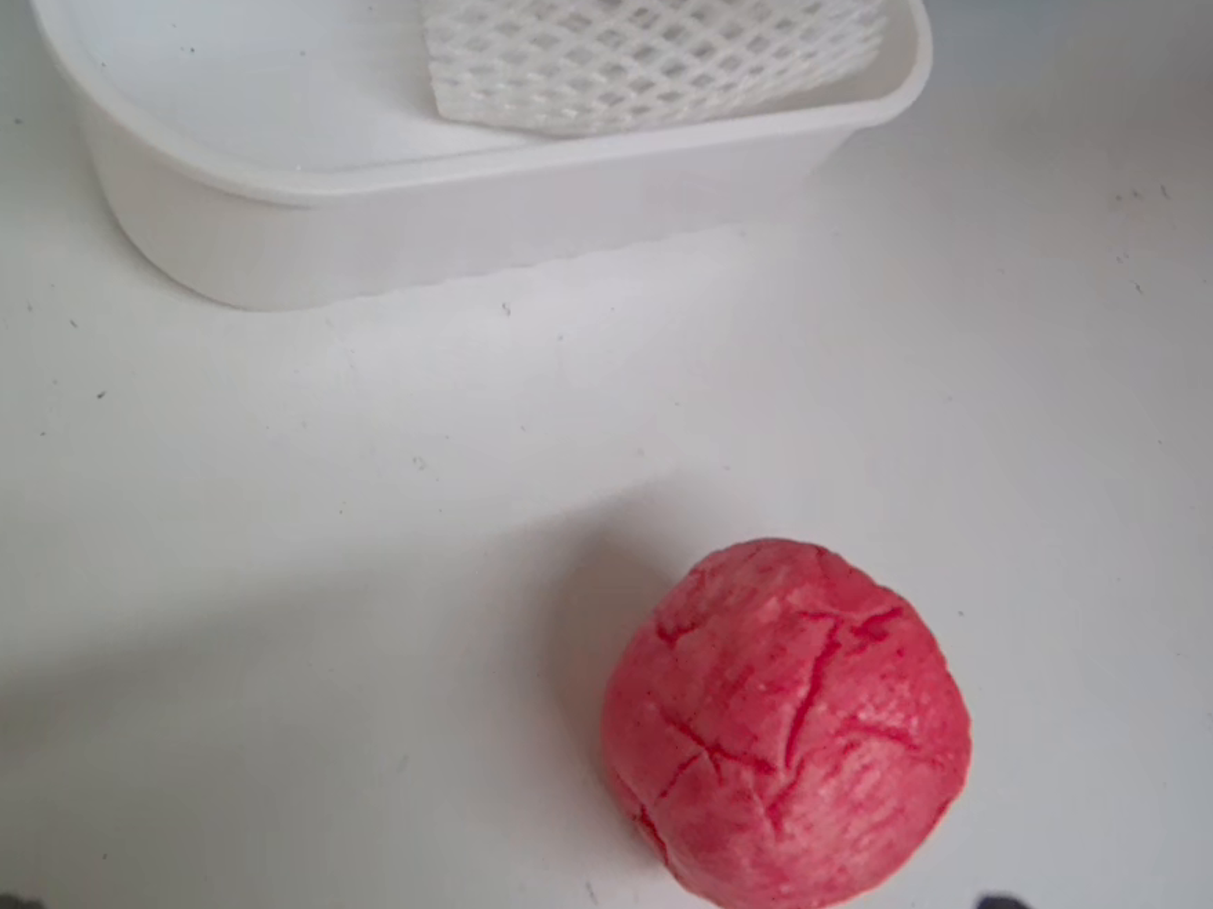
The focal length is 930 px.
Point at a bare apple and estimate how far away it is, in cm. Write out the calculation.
Position in the image: (783, 726)
Opposite edges: (672, 874), (895, 592)
Span in the image = √((895 − 672)² + (874 − 592)²) = 360 px
True span ≈ 6.9 cm
Distance = focal length × true span / span in the image = 930 × 6.9 / 360 = 17.8 cm
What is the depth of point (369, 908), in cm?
18.9
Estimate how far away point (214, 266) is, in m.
0.21
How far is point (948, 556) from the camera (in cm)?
27.6
